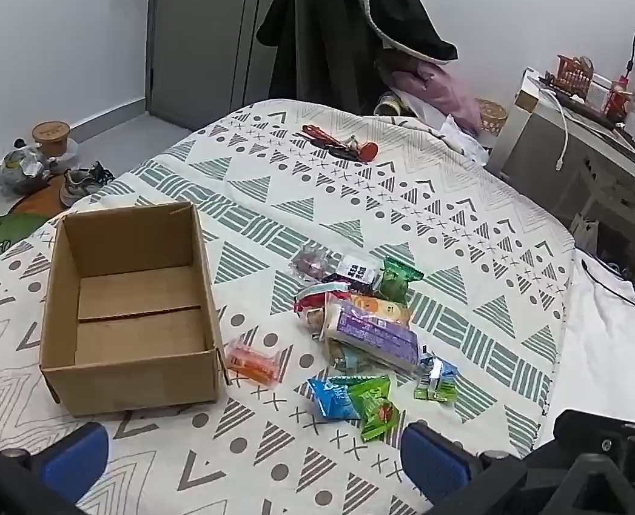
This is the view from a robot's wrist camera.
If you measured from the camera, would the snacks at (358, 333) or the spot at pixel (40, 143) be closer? the snacks at (358, 333)
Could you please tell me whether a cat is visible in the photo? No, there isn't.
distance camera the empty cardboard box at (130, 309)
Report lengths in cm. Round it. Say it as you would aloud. forty-six centimetres
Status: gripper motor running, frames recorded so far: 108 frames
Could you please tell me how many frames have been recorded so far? So far, 108 frames have been recorded.
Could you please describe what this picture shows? An open cardboard box and a pile of colourful packets sit on a bed, with a desk and hanging clothes in the background and gripper parts at the bottom edge.
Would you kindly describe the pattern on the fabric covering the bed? It is white with green and grey geometric shapes such as triangles, dots and stripes.
